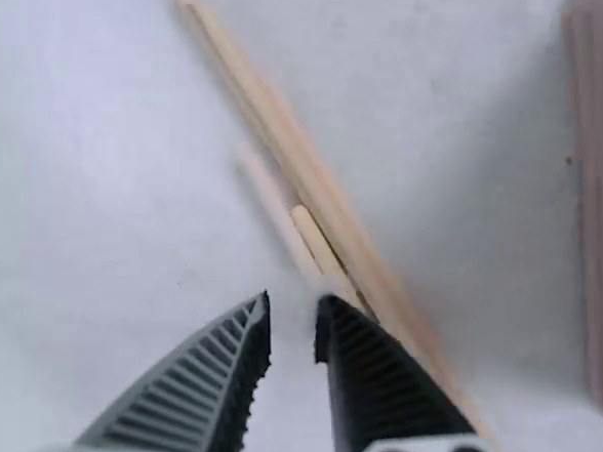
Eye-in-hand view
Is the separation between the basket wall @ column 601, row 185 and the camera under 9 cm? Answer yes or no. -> no
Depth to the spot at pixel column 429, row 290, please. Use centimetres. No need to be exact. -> It's roughly 14 cm from the lens.
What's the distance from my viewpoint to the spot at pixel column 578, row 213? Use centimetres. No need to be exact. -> Roughly 14 cm.
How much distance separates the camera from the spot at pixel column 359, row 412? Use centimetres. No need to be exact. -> Roughly 9 cm from the viewpoint.
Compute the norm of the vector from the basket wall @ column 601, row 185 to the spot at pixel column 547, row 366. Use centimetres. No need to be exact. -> Around 6 cm, point to point.
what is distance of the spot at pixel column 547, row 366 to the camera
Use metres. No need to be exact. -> Looks like 0.14 m.
